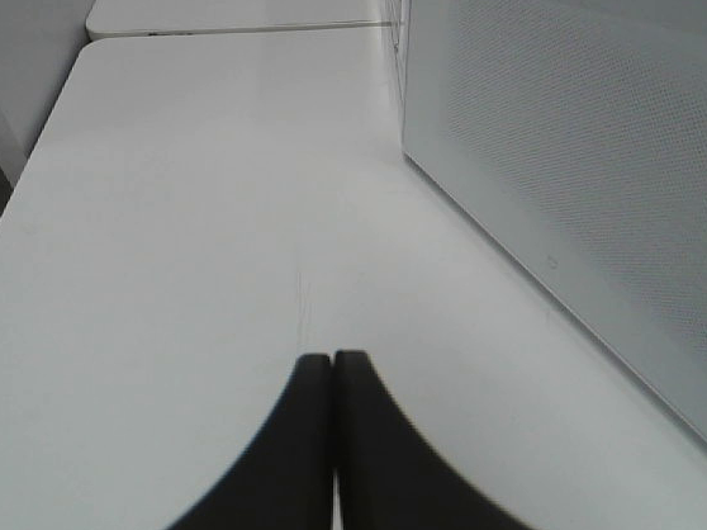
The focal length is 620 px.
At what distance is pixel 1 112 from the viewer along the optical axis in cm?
53.4

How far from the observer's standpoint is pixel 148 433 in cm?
37.9

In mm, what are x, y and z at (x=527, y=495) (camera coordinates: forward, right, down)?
(349, 94, 125)

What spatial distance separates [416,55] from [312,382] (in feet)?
1.288

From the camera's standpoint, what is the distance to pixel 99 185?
20.80 inches

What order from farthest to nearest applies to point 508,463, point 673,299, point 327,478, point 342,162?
point 342,162 > point 508,463 > point 673,299 > point 327,478

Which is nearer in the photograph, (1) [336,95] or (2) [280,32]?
(1) [336,95]

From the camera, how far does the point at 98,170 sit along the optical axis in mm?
542

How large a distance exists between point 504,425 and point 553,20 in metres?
0.226

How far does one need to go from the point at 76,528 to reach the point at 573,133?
0.345 m

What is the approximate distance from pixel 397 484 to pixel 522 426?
0.321 m

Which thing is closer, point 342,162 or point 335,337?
point 335,337

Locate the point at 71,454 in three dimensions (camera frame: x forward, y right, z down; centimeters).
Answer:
(37.1, -16.6, 11.2)

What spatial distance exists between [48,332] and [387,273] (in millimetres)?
239

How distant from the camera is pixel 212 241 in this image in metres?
0.481

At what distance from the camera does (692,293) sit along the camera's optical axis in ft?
1.050

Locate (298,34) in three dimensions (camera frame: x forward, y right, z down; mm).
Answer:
(679, -61, -253)

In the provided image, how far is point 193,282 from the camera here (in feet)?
1.493

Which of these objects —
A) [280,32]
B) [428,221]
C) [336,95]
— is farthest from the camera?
[280,32]

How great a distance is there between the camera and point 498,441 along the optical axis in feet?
1.213

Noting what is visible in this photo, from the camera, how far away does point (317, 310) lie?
43.5cm

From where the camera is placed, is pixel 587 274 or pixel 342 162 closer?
pixel 587 274

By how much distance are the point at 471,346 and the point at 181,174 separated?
28.9 centimetres
